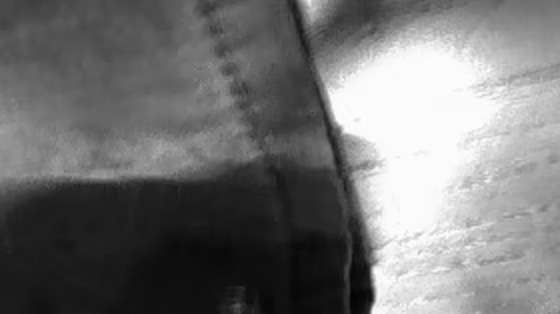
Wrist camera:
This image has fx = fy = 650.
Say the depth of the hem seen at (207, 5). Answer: Approximately 90 mm
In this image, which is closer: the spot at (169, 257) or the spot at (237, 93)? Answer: The spot at (237, 93)
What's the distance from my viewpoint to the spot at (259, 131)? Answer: Approximately 103 mm
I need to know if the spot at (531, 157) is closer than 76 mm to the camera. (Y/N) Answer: N
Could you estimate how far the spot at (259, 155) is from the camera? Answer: Approximately 106 mm
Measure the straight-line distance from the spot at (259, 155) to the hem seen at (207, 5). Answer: Approximately 28 mm
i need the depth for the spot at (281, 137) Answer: Approximately 105 mm
